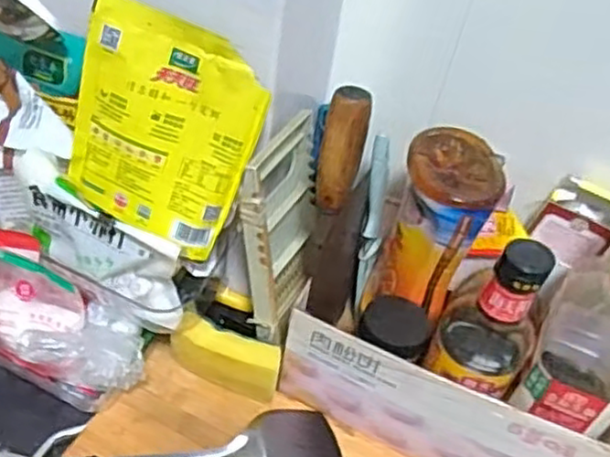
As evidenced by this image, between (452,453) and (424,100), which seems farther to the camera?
(424,100)

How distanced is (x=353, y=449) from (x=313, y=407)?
1.90 inches

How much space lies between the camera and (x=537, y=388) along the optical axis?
52.2 cm

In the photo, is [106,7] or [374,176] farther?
[374,176]

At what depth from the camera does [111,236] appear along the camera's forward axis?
519 mm

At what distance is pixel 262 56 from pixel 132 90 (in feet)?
0.32

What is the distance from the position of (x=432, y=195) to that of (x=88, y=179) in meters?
0.27

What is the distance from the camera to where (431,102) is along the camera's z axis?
65.5 centimetres

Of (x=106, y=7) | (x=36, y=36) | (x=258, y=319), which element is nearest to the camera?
(x=106, y=7)

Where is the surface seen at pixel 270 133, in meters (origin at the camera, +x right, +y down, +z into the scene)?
(-0.029, -0.074, 0.551)

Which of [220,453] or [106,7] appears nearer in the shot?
[106,7]

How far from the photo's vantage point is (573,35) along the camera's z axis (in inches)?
25.34

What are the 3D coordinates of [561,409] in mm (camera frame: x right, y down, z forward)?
(172, 126, 517)

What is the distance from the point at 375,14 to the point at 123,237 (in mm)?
293

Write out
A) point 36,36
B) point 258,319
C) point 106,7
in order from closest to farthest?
point 106,7
point 36,36
point 258,319

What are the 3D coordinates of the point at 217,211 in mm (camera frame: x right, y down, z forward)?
(-70, -13, 542)

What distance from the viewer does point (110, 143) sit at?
0.52 metres

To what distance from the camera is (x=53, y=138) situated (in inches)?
21.43

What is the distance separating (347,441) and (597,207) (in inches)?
11.04

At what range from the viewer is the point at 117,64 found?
0.49 meters

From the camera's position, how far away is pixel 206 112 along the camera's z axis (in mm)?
505

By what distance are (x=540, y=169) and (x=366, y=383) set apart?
0.840 feet

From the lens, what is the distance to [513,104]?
2.158ft
